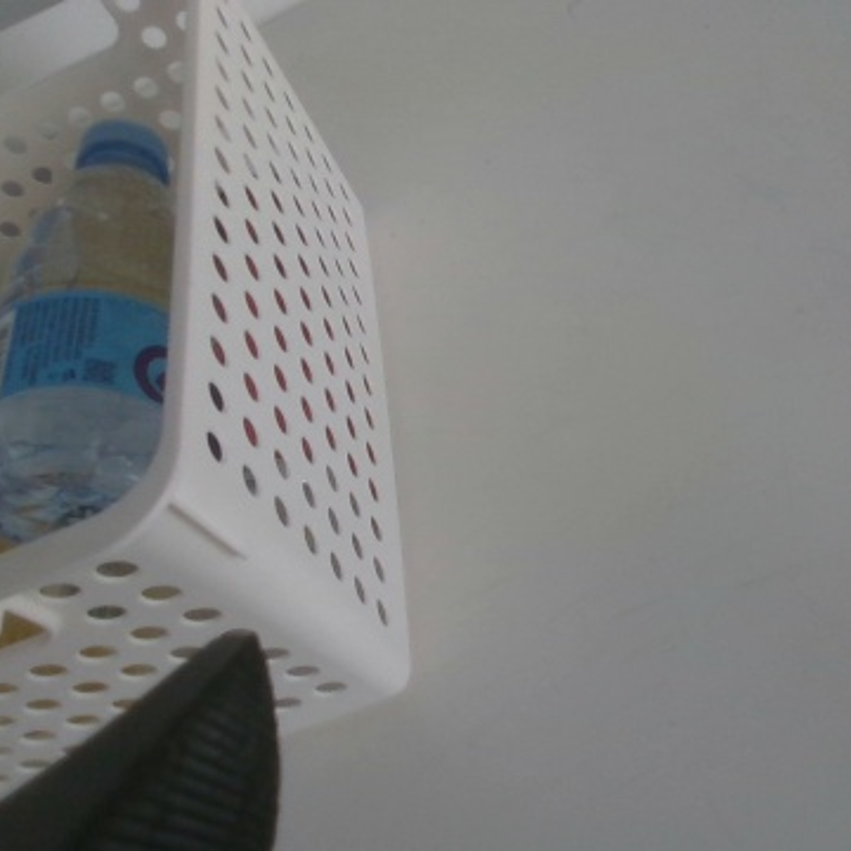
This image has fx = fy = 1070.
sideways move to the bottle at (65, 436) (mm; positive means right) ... -147
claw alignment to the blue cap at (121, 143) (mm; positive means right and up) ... (-171, 28)
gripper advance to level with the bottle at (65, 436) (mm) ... 181
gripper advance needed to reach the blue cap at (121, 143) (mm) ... 308
